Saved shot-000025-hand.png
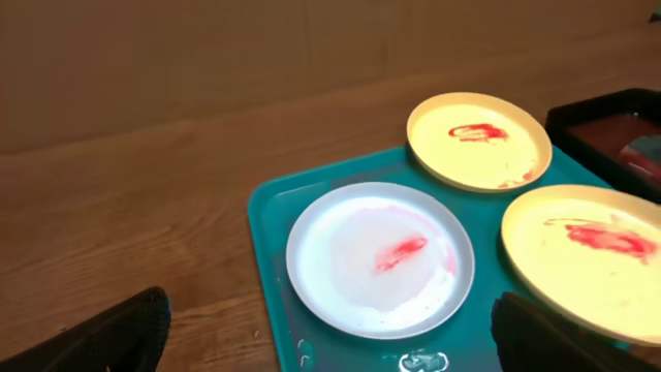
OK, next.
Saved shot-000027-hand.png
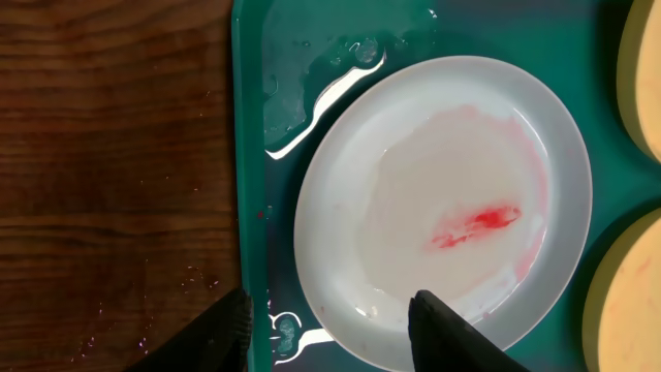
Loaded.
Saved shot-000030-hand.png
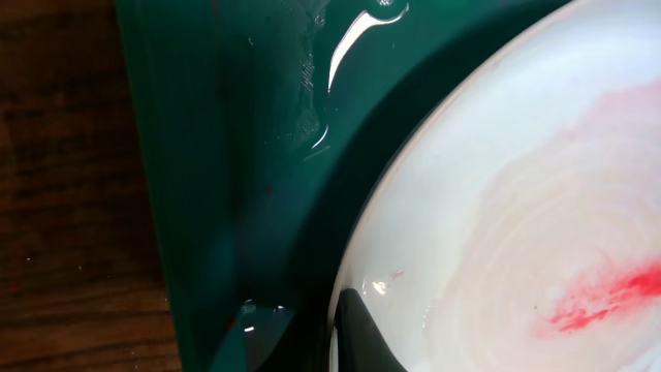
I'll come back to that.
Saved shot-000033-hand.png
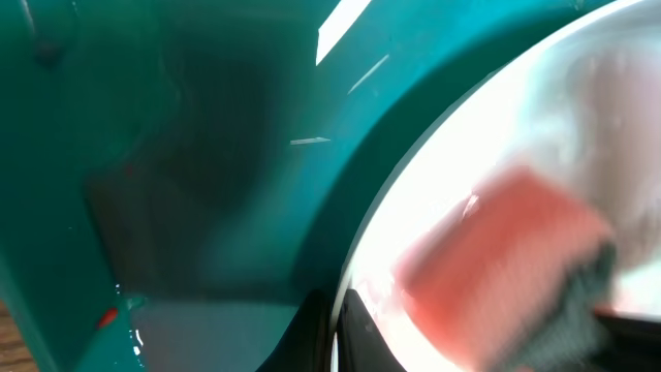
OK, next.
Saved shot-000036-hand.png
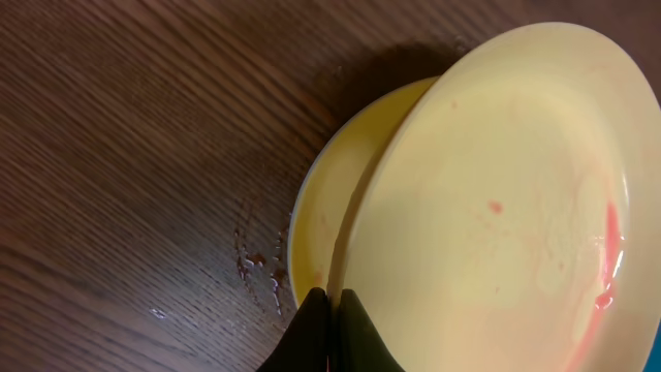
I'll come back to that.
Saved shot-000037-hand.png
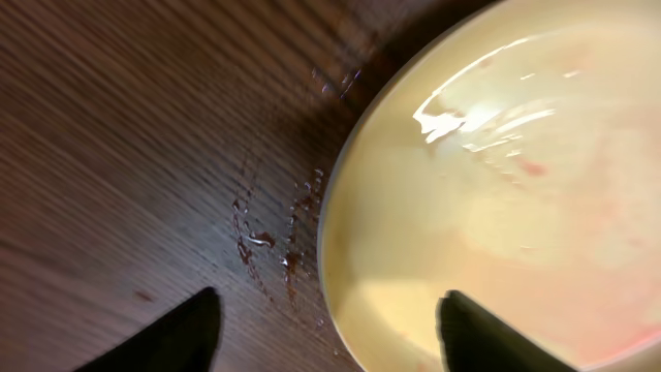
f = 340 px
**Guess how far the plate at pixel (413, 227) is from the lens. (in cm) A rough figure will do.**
Depth: 14 centimetres.

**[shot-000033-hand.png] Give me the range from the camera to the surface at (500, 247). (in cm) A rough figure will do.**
I'd estimate 11 centimetres.

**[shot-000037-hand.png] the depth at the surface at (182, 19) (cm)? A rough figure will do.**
It's 12 centimetres away.

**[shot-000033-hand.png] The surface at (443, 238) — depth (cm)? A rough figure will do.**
The depth is 10 centimetres.

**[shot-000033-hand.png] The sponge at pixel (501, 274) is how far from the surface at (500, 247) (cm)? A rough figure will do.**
Best guess: 1 centimetre.

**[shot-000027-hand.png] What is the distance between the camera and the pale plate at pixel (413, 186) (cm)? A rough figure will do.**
That's 20 centimetres.

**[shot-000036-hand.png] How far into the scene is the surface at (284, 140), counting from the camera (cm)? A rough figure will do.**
Around 18 centimetres.

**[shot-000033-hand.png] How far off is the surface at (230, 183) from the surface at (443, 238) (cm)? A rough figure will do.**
I'd say 6 centimetres.

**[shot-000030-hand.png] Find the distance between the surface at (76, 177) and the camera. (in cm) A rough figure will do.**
Estimated at 8 centimetres.

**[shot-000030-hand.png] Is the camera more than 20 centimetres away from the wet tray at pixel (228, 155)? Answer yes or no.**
no

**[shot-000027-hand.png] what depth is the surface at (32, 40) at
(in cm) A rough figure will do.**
The depth is 15 centimetres.

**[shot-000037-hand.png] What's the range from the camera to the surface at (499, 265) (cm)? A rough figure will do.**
14 centimetres from the camera.

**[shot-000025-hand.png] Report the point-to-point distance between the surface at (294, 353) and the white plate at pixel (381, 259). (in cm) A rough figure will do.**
Roughly 12 centimetres.

